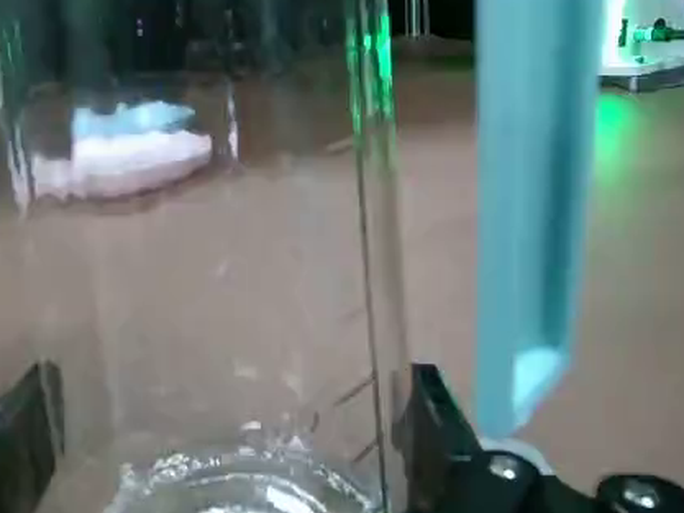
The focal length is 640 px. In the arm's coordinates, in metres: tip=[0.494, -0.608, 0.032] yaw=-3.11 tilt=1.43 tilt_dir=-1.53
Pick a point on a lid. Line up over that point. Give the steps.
Lid: pixel (537, 77)
Spot straight below the gripper: (245, 489)
Offset right in the picture ≈ 0.057 m
Offset up in the picture ≈ -0.045 m (as if seen from straight overhead; perspective puts the point's pixel above the landing spot)
Picture right, in the arm's axes = (cos(yaw), sin(yaw)) = (cos(-3.11), sin(-3.11)) = (-1.000, -0.032)
Picture up, in the arm's axes = (-sin(yaw), cos(yaw)) = (0.032, -1.000)
Move = offset right * picture right + offset up * picture up = 0.057 * (-1.000, -0.032) + (-0.045) * (0.032, -1.000) = (-0.058, 0.043) m
Target = tip + move = (0.494, -0.608) + (-0.058, 0.043) = (0.436, -0.565) m
Length of the move = sqrt((-0.058)^2 + 0.043^2) = 0.072 m
Lined up before the move (within 0.02 m)? 0.072 >= 0.02, so no
